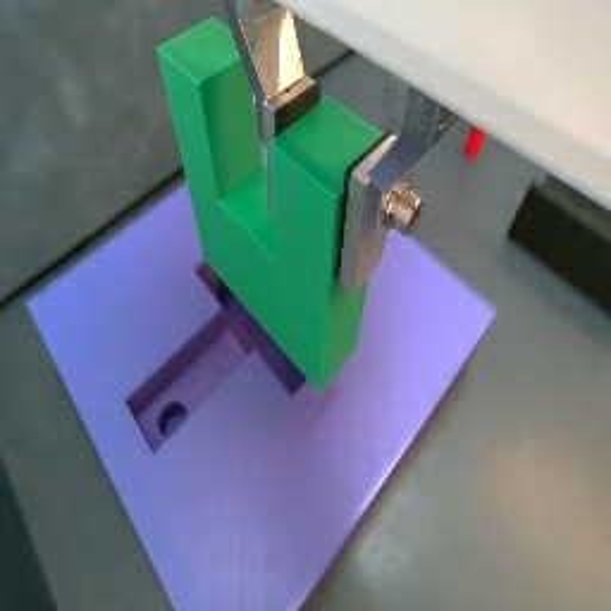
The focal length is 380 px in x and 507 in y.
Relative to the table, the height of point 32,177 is 2 inches.
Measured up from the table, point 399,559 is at 0 inches.
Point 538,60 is 9 inches above the table.
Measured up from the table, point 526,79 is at 9 inches.
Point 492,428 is 0 inches above the table.
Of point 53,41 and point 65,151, point 53,41 is higher.
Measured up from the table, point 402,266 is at 2 inches.
